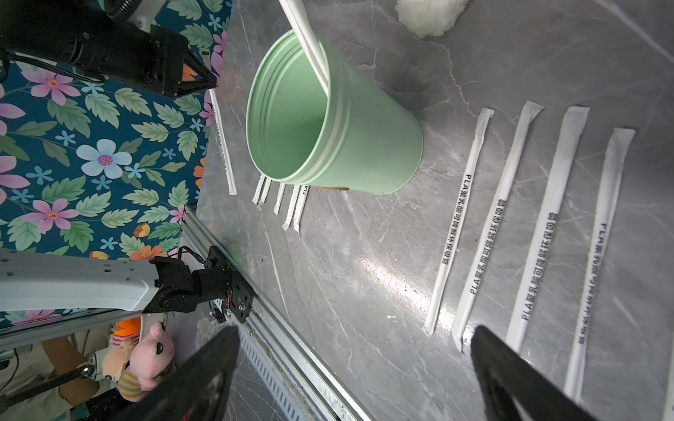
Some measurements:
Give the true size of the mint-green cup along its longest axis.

7.2 inches

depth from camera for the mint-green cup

6.7 inches

